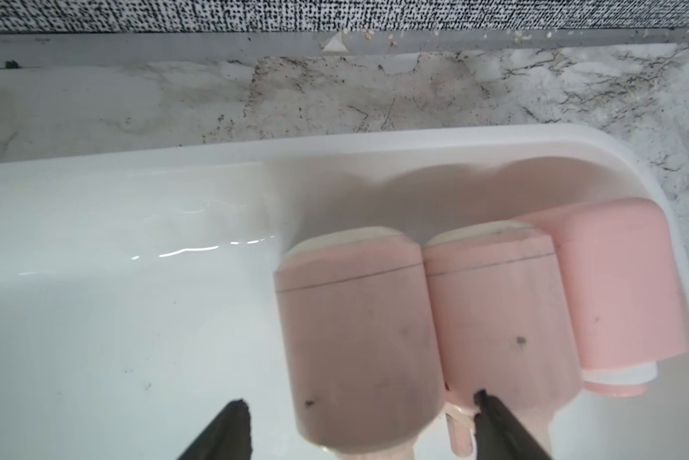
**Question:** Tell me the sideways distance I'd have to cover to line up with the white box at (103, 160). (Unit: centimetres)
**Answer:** left by 8.6 cm

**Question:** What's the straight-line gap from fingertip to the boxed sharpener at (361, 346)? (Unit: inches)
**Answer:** roughly 0.8 in

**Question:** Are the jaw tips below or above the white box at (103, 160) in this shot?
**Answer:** below

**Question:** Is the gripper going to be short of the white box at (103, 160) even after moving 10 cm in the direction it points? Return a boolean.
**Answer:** false

